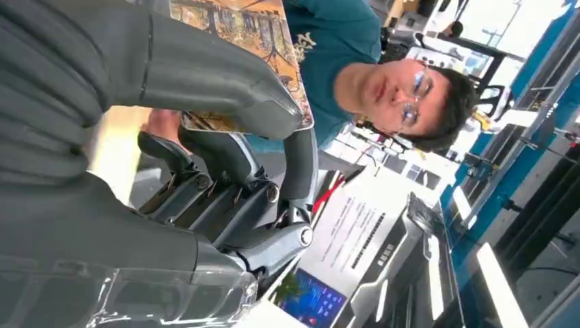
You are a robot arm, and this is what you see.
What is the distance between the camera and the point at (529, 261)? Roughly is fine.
The camera is 2.86 meters from the point at (529, 261).

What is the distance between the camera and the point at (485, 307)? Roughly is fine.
The camera is 2.84 meters from the point at (485, 307).

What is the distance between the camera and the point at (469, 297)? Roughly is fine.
The camera is 3.09 meters from the point at (469, 297).

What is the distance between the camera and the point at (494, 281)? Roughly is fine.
The camera is 2.79 meters from the point at (494, 281).

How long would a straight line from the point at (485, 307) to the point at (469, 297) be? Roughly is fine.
About 0.26 meters, straight-line.

